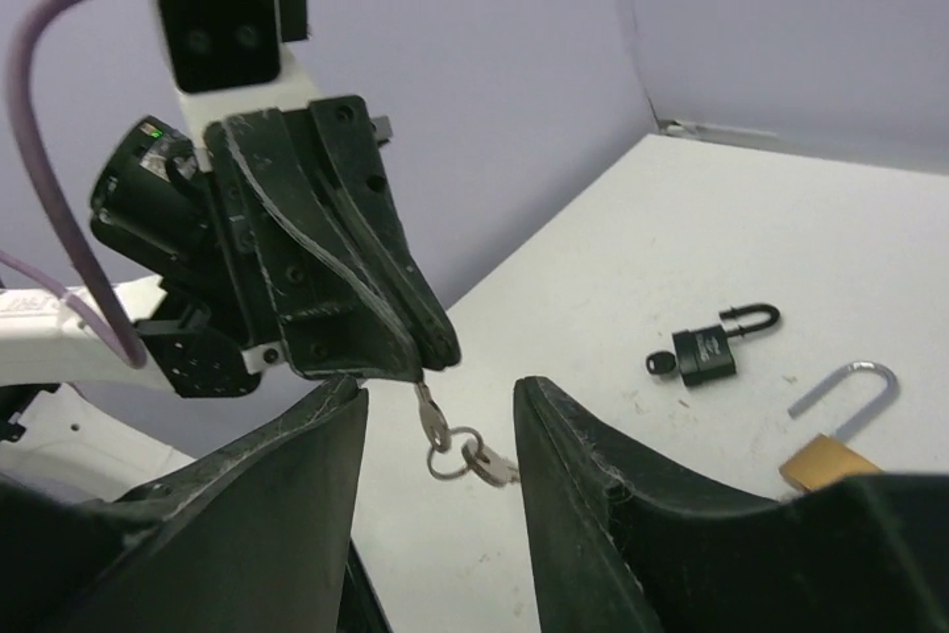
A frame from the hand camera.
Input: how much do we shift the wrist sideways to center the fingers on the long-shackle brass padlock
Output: 286 mm to the right
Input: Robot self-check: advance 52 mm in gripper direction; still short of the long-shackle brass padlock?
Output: Yes
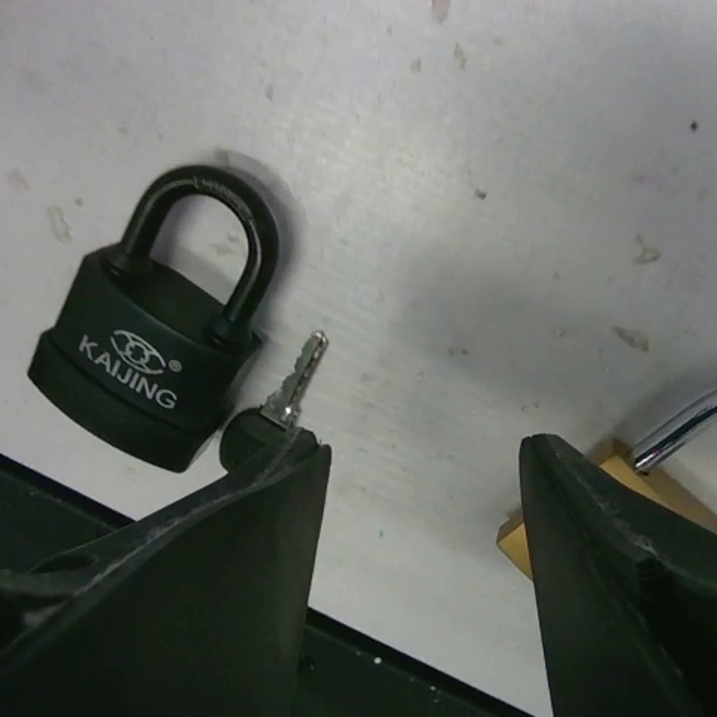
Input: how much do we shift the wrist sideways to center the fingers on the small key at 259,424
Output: 54 mm to the left
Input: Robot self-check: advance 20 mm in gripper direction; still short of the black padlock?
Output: Yes
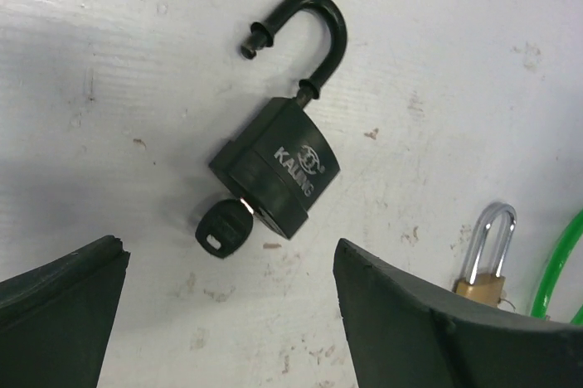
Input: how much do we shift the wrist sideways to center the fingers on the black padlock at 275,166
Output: 22 mm to the right
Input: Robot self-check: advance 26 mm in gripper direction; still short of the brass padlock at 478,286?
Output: Yes
